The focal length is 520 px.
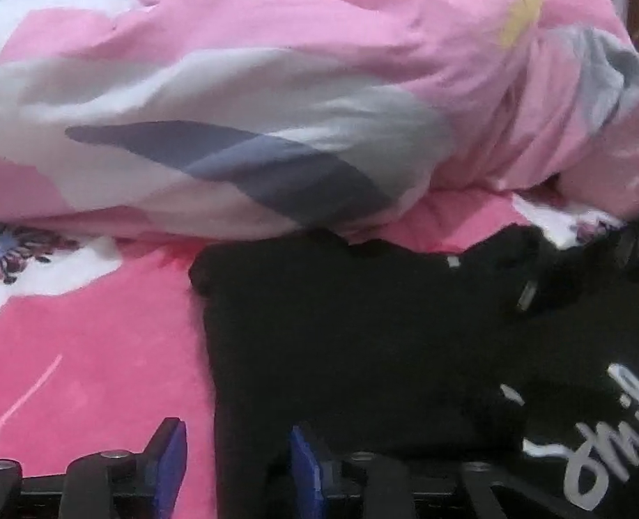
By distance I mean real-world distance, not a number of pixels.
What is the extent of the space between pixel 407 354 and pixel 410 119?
0.550 feet

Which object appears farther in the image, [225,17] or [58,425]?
[225,17]

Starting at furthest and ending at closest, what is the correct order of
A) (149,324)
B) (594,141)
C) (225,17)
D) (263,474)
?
(594,141) > (225,17) > (149,324) > (263,474)

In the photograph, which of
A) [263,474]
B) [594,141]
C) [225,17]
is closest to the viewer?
[263,474]

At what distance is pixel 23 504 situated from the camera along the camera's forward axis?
0.257 ft

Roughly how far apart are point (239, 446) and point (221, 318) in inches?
3.68

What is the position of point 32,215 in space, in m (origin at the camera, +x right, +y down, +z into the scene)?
(-0.219, -0.038, 0.360)

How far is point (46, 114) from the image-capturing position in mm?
312

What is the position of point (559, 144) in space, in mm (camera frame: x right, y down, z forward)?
(278, -135, 550)

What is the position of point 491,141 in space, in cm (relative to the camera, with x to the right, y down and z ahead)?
(19.2, -13.2, 55.0)

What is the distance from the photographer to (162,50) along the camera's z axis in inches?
12.78

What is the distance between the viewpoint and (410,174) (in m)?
0.387

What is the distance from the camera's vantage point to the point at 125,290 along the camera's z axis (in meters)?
0.316

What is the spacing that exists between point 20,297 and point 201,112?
16.9cm

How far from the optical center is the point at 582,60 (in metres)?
0.533

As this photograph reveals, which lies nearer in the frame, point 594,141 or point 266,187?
point 266,187

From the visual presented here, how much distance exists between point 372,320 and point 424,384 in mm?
59

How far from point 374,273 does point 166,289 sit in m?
0.137

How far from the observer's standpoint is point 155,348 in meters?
0.264

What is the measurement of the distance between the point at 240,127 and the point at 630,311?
12.51 inches

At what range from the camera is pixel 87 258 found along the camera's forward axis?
1.126 feet

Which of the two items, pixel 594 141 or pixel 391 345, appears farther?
pixel 594 141

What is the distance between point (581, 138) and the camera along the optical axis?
1.755 feet
